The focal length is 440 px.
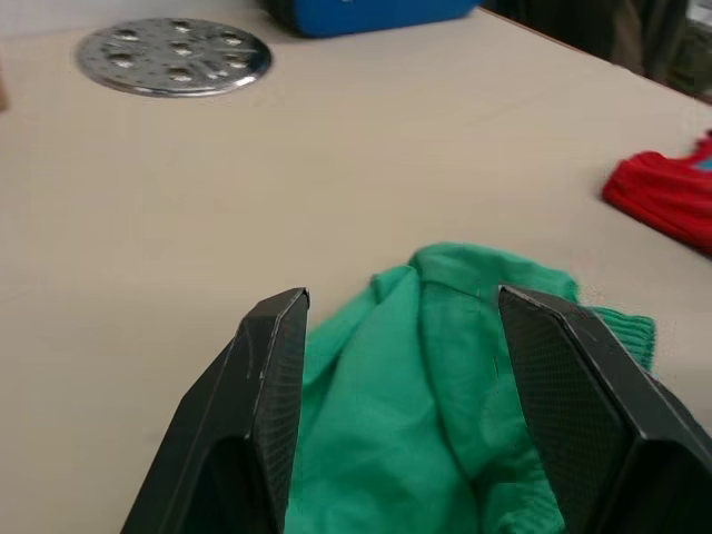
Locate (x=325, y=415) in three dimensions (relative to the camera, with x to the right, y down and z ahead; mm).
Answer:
(-12, 60, 178)

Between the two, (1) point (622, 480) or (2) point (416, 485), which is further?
(2) point (416, 485)

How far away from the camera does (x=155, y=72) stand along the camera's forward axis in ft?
1.411

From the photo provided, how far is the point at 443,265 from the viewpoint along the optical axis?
0.809 feet

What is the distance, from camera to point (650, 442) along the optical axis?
0.181 feet

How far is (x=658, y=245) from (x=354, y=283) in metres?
0.251

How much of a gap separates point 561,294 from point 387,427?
0.122 metres

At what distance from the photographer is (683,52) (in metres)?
0.824

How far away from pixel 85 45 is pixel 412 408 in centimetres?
50.7

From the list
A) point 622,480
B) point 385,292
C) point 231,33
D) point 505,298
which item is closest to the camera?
point 622,480

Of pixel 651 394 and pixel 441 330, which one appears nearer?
pixel 651 394

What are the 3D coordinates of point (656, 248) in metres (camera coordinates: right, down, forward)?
(0.233, -0.014, 0.336)

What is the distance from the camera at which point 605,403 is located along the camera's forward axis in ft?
0.198

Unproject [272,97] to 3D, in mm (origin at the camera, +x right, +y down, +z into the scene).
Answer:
(-82, -165, 427)

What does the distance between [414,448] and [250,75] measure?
0.401 metres

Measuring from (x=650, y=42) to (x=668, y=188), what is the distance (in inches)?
26.17

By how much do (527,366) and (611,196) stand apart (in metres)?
0.355

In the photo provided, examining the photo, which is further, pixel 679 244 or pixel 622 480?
pixel 679 244

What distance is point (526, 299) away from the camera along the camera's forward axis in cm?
8.6

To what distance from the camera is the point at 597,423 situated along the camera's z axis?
0.062 m

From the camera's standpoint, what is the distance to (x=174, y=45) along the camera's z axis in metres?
0.474

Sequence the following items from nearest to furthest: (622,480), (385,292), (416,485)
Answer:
(622,480) < (416,485) < (385,292)

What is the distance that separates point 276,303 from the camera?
83 millimetres
